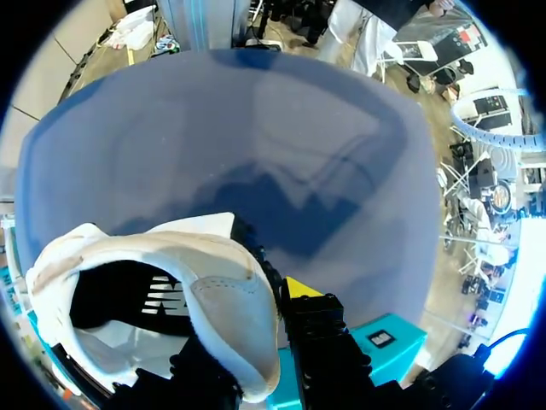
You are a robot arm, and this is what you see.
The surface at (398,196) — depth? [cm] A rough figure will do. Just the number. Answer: 35
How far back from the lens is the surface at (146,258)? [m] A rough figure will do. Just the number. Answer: 0.07
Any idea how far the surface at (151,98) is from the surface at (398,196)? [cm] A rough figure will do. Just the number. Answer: 57
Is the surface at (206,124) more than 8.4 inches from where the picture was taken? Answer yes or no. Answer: Yes.
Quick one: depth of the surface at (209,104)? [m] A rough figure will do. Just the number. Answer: 0.27
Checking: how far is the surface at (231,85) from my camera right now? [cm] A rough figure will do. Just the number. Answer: 27
